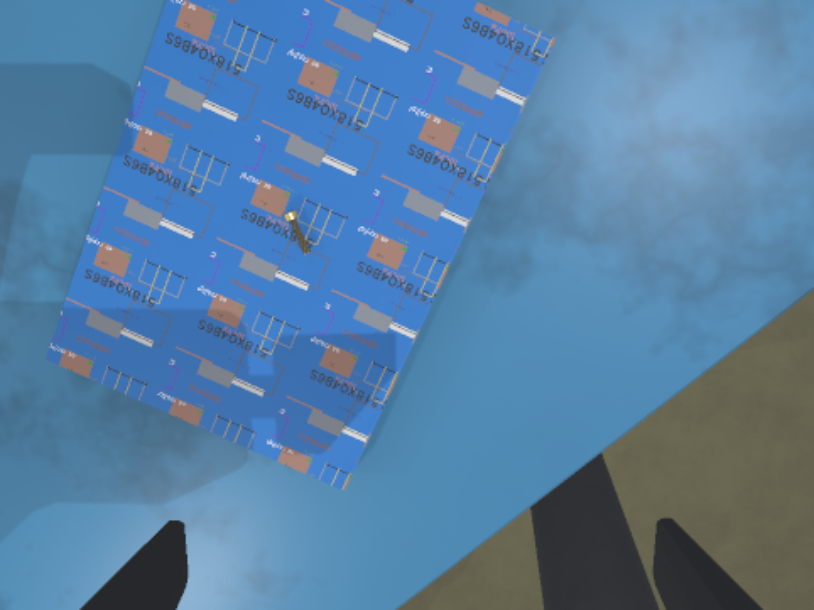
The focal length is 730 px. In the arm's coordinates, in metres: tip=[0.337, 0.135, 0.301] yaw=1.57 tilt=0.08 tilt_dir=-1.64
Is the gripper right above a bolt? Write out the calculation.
Bolt: at (298, 232)
Going straight down, the gripper lands at: (455, 293)
Error right in the image ~ -0.072 m
Error up in the image ~ 0.034 m
Image right, in the arm's axes = (cos(yaw), sin(yaw)) = (cos(1.57), sin(1.57)) = (0.001, 1.000)
Image up, in the arm's axes = (-sin(yaw), cos(yaw)) = (-1.000, 0.001)
Move = error right * image right + error up * image up = -0.072 * (0.001, 1.000) + 0.034 * (-1.000, 0.001) = (-0.034, -0.072) m
Target = tip + move = (0.337, 0.135) + (-0.034, -0.072) = (0.303, 0.063) m
Length of the move = sqrt((-0.034)**2 + (-0.072)**2) = 0.080 m
Lined up (within 0.02 m)? 0.080 >= 0.02, so no
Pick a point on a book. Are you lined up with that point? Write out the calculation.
Book: at (267, 134)
Going straight down, the gripper lands at: (455, 293)
Error right in the image ~ -0.085 m
Error up in the image ~ 0.078 m
Image right, in the arm's axes = (cos(yaw), sin(yaw)) = (cos(1.57), sin(1.57)) = (0.001, 1.000)
Image up, in the arm's axes = (-sin(yaw), cos(yaw)) = (-1.000, 0.001)
Move = error right * image right + error up * image up = -0.085 * (0.001, 1.000) + 0.078 * (-1.000, 0.001) = (-0.078, -0.085) m
Target = tip + move = (0.337, 0.135) + (-0.078, -0.085) = (0.259, 0.050) m
Length of the move = sqrt((-0.078)**2 + (-0.085)**2) = 0.115 m
Lined up (within 0.02 m)? 0.115 >= 0.02, so no
